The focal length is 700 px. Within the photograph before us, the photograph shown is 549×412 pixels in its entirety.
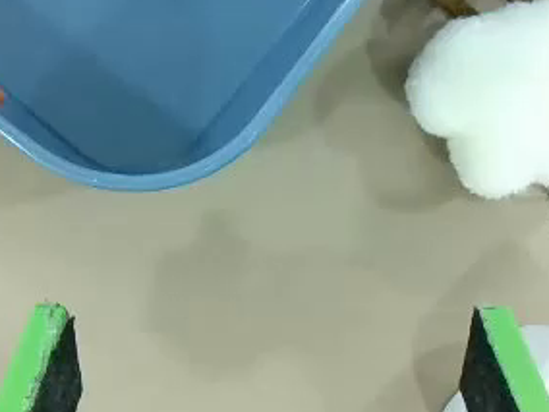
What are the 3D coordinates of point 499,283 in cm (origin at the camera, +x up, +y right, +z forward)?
(-3.3, 9.3, 27.9)

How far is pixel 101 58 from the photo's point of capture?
244mm

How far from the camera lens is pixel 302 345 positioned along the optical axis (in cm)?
26.3

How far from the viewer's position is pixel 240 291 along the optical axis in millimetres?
259

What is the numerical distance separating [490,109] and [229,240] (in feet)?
0.346

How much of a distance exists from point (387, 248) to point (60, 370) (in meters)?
0.168

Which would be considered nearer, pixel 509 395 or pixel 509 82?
pixel 509 395

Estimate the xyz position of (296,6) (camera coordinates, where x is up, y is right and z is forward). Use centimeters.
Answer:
(7.5, 0.9, 25.6)

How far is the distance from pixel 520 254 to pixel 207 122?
14.0cm

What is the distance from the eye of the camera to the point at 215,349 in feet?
0.846

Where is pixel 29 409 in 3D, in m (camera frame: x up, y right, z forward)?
(-0.033, -0.039, 0.105)

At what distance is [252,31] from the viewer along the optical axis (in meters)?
0.253

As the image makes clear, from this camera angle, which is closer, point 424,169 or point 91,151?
point 91,151

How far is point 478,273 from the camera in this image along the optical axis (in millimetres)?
277

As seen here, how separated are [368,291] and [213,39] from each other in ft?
0.366

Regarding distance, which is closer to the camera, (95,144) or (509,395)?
(509,395)

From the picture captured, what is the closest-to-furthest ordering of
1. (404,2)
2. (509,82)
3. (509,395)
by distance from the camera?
1. (509,395)
2. (509,82)
3. (404,2)

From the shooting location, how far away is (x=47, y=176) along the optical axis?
0.245 metres

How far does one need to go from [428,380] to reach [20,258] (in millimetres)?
164

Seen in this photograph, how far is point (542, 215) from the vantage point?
0.928 feet

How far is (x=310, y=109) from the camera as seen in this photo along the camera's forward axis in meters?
0.263

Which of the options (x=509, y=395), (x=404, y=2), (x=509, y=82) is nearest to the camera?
(x=509, y=395)
